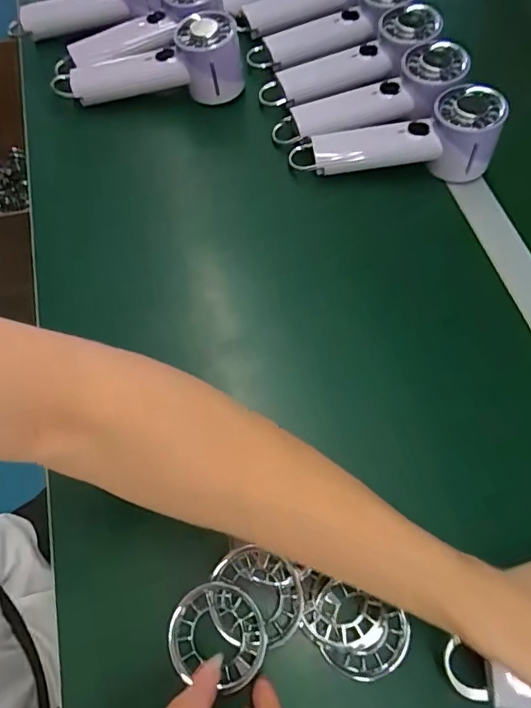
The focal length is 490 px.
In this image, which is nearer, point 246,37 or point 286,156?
point 286,156

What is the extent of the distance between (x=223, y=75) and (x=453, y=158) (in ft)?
0.816

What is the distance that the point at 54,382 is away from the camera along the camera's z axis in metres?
0.224

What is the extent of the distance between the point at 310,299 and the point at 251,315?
7.7 cm

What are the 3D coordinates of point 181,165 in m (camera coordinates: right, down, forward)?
(-0.092, -0.206, 0.531)

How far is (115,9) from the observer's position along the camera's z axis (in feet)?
1.785

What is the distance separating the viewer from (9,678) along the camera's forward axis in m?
0.315

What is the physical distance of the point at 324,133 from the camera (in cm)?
48.5

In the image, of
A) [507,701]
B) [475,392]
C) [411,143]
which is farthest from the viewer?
[475,392]

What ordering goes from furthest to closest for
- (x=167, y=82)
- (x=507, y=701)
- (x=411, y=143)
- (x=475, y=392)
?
(x=475, y=392) → (x=167, y=82) → (x=411, y=143) → (x=507, y=701)

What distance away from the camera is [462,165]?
1.516 feet

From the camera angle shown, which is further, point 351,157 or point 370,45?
point 370,45

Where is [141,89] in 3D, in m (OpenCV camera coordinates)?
(-0.132, -0.282, 0.517)

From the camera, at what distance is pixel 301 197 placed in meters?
0.517

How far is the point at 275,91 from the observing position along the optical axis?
0.524 metres

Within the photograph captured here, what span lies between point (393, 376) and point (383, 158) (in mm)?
263

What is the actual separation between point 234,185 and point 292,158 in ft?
0.245

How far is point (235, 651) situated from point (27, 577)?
204 millimetres

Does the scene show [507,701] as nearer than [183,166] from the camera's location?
Yes

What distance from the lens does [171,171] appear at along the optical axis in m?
0.531

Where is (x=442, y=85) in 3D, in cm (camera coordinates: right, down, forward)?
(17.1, -26.0, 47.0)

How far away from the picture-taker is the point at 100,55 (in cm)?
51.2

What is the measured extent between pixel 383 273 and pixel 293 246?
11.0 centimetres
